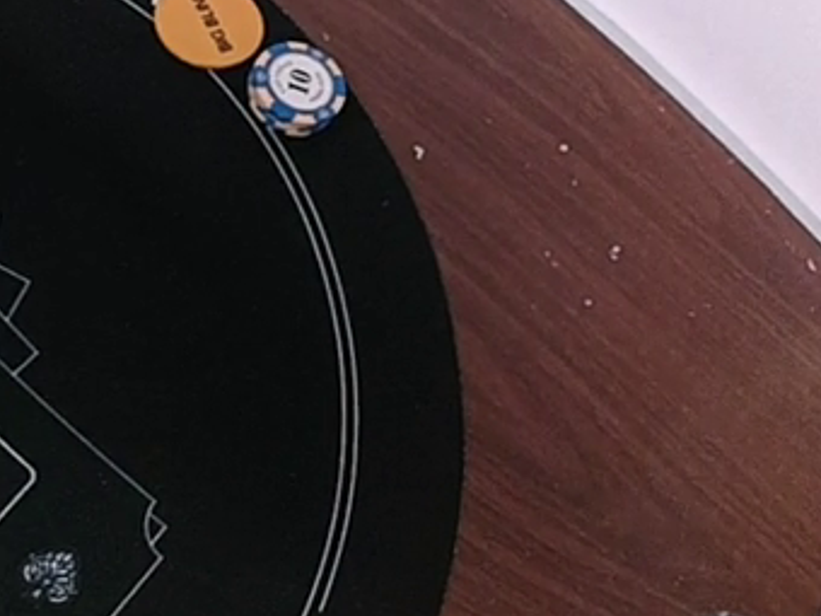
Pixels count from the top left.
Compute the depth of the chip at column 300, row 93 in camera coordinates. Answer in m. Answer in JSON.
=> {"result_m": 0.333}
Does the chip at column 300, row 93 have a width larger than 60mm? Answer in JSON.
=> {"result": false}
